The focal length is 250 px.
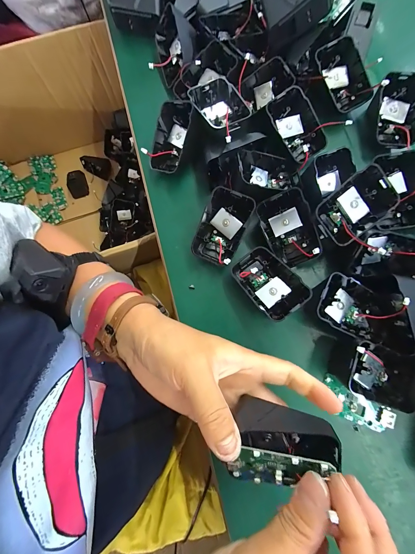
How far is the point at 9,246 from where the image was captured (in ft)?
0.713

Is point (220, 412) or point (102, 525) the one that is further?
point (102, 525)

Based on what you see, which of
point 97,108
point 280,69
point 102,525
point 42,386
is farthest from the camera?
point 97,108

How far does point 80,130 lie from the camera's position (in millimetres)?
618

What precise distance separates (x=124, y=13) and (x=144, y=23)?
0.96 inches

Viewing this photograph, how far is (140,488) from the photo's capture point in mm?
322

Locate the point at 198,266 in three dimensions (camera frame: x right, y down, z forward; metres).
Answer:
(-0.010, -0.012, 0.266)

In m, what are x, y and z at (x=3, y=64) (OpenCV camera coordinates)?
(-0.374, -0.389, 0.453)

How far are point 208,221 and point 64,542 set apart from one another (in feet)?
0.894

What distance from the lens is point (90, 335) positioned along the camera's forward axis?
0.205m

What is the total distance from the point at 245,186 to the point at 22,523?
11.45 inches

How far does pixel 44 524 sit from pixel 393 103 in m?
0.475

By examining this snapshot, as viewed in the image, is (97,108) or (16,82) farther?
(97,108)

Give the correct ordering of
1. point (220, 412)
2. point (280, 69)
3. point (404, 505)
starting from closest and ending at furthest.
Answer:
point (220, 412) < point (404, 505) < point (280, 69)

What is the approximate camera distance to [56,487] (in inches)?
6.85

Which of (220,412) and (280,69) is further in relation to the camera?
(280,69)

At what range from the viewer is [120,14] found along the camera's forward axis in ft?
0.983

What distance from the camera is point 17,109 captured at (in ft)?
1.720

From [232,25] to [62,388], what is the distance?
1.379ft

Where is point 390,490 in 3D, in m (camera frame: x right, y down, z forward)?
(0.157, 0.183, 0.212)

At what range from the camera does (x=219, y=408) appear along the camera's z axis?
0.143 metres

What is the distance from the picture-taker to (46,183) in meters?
0.629

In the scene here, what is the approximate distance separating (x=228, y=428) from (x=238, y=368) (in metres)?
0.039
